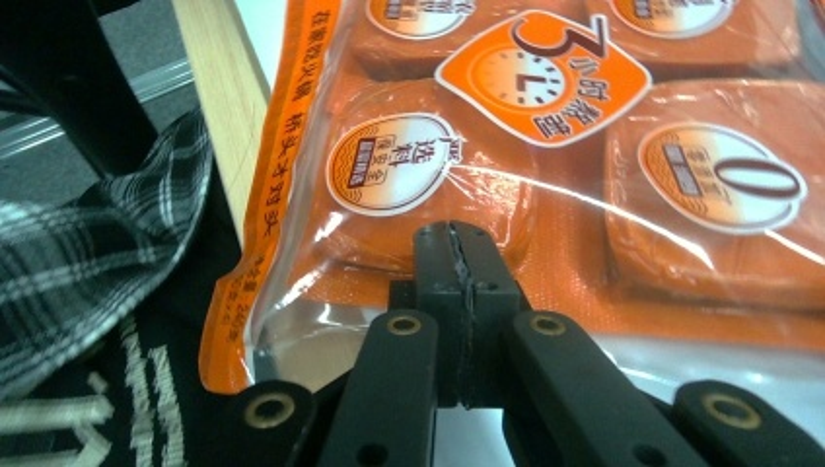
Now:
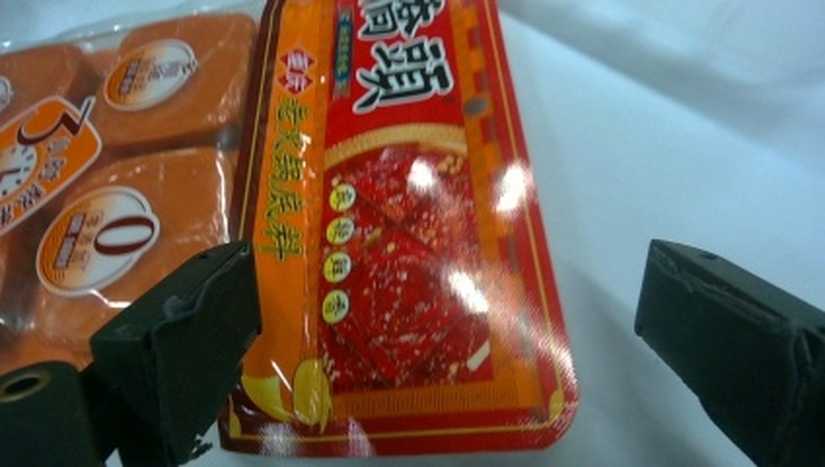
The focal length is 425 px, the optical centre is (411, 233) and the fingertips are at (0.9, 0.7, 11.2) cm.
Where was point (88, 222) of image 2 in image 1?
[691, 155]
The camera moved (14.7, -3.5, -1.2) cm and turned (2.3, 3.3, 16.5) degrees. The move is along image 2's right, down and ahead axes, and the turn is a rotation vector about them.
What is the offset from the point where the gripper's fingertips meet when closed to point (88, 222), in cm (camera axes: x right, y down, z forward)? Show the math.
Match in image 1: (691, 155)
Lens distortion: small
With the camera's turn undone = (691, 155) rotated by (-2.3, -3.3, -16.5) degrees = (626, 105)
Parallax in x = 626 - 88 = 538 px
Pixels from centre = 626 - 411 = 215 px
Depth = (focal length * move right - pixels from centre * move ahead) / parallax = (425 * 14.7 - 215 * (-1.2)) / 538 = (6247.5 - (-258)) / 538 = 6505.5 / 538 = 12.1 cm
Right of the camera = (x - centre x) * depth / focal length = (88 - 411) * 12.1 / 425 = -9.2 cm
Down from the camera = (y - centre y) * depth / focal length = (222 - 233) * 12.1 / 425 = -0.3 cm
Offset = (right, down, depth) - fingertips = (-9.2, -0.3, 12.1) - (0.9, 0.7, 11.2) = (-10.1, -1.0, 0.9) cm
Is that point where the fingertips would close? no
